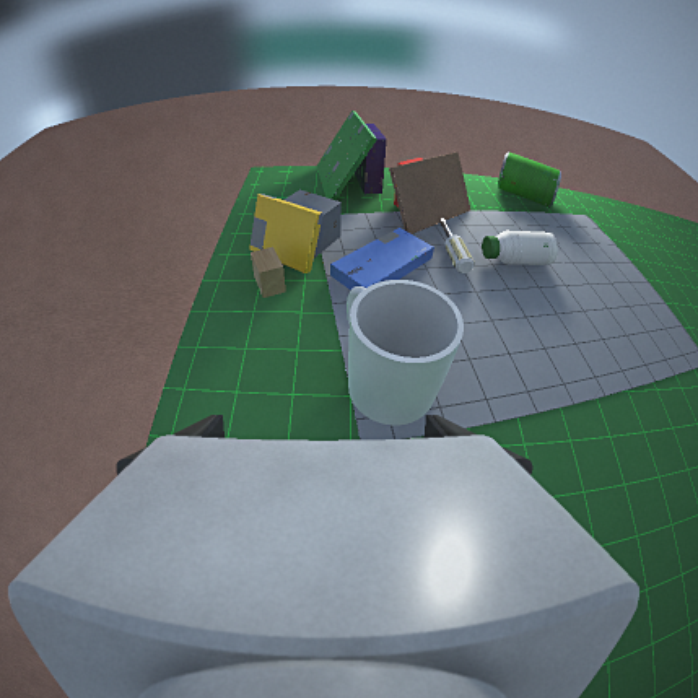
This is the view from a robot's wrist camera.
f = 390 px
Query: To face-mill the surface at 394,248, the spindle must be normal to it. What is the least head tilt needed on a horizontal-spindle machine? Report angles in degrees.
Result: ~90 deg.
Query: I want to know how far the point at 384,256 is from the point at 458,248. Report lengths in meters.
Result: ~0.099 m.
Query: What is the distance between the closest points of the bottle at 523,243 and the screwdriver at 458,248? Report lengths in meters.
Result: ~0.025 m.
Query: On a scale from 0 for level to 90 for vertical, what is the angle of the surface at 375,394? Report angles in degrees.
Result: ~88 deg.
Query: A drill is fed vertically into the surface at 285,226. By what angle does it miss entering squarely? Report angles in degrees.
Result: ~68 deg.
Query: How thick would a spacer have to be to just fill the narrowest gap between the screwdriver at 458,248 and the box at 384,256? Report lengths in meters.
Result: ~0.020 m.
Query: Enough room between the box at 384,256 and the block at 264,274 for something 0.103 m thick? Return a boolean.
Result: False
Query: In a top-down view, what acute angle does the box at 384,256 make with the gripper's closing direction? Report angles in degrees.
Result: ~41 deg.
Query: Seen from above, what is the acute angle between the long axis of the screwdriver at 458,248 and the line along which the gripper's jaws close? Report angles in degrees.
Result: ~87 deg.
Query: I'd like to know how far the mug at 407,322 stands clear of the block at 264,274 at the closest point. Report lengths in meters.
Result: ~0.103 m.
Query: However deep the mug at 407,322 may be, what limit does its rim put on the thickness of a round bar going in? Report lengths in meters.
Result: ~0.079 m.
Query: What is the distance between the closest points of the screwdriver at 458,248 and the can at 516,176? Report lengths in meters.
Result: ~0.194 m.
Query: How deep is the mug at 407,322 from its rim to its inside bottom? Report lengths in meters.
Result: ~0.088 m.
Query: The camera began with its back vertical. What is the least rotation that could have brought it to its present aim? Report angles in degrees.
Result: ~50 deg.
